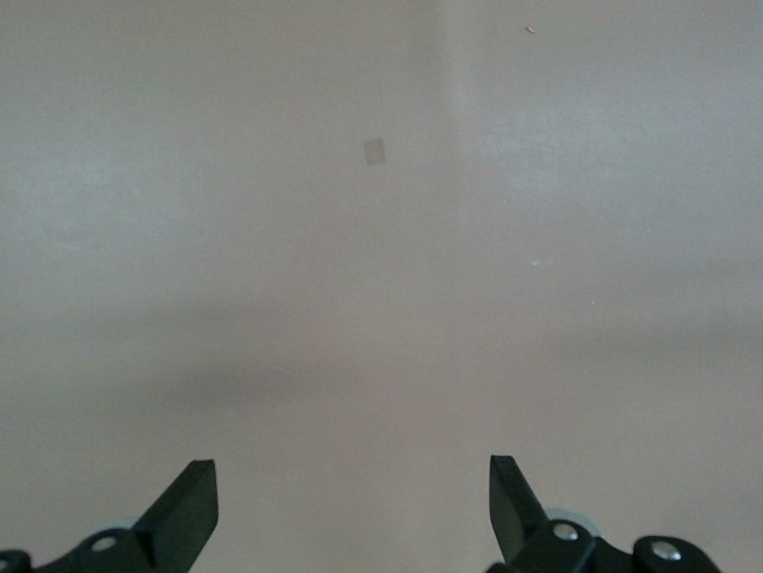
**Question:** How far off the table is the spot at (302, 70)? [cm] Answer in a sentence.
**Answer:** Relative to the table, the height of the spot at (302, 70) is 0.0 centimetres.

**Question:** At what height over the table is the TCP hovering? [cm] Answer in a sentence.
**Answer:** To bring its tips level with the table, the hand must descend 42.9 centimetres.

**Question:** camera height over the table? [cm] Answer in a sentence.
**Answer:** The camera is 58.2 centimetres above the table.

